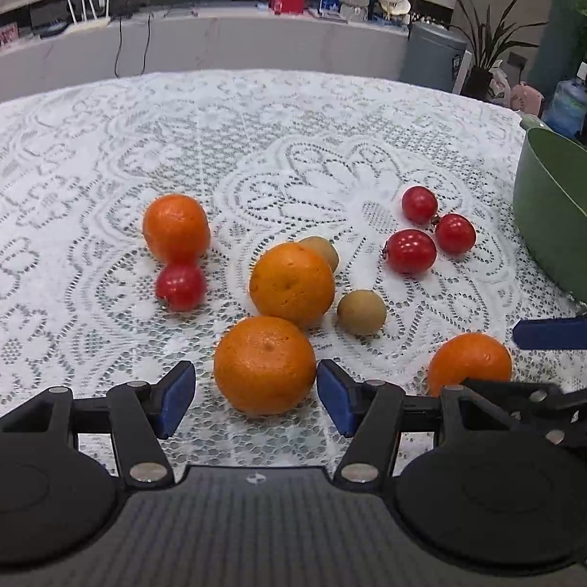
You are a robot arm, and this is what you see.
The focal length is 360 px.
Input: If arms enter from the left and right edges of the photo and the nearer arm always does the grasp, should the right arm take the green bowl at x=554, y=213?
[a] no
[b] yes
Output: [b] yes
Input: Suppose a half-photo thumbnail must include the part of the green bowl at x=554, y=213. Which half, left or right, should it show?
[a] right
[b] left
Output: [a] right
